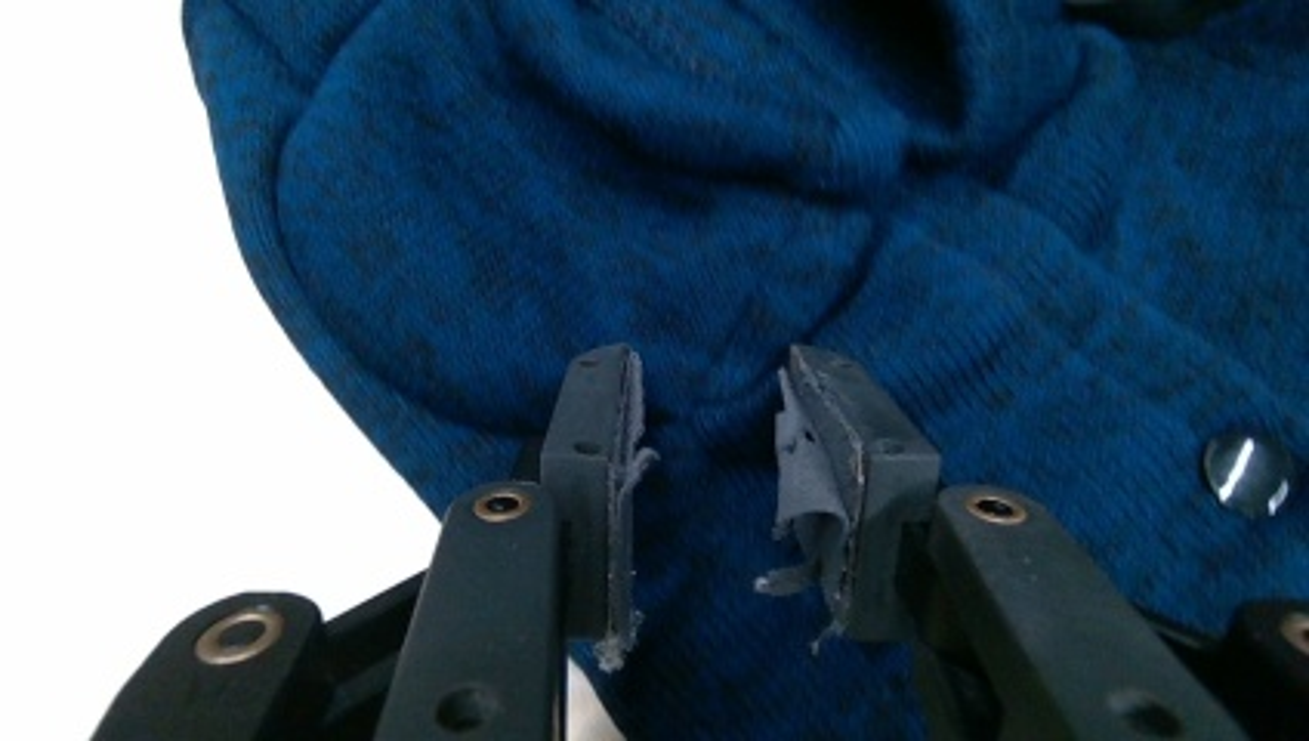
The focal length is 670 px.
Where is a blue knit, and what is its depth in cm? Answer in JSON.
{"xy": [588, 186], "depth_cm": 10.4}
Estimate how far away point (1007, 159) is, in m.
0.102
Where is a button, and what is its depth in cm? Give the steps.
Pixel: (1245, 470)
Endpoints: (1245, 433), (1245, 514)
Size in the image = 514 - 433 = 81 px
True size ≈ 1.0 cm
Distance from the camera = focal length · true size / size in the image = 670 · 1.0 / 81 = 8.3 cm
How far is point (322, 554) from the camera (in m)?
0.113
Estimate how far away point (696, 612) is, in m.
0.085
